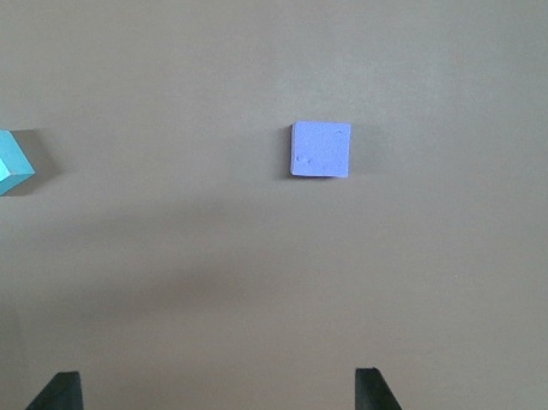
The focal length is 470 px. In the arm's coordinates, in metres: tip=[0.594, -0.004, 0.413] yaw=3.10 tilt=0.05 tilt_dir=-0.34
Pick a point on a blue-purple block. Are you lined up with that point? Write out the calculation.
Blue-purple block: pixel (318, 142)
Where the gripper would land: (254, 220)
Offset right in the image ≈ 0.073 m
Offset up in the image ≈ 0.093 m
Image right, in the arm's axes = (cos(yaw), sin(yaw)) = (cos(3.10), sin(3.10)) = (-0.999, 0.042)
Image up, in the arm's axes = (-sin(yaw), cos(yaw)) = (-0.042, -0.999)
Move = offset right × image right + offset up × image up = 0.073 × (-0.999, 0.042) + 0.093 × (-0.042, -0.999) = (-0.077, -0.090) m
Goal = tip + move = (0.594, -0.004) + (-0.077, -0.090) = (0.517, -0.094) m
Length of the move = √((-0.077)² + (-0.090)²) = 0.118 m
Lined up (within 0.02 m)? 0.118 ≥ 0.02, so no
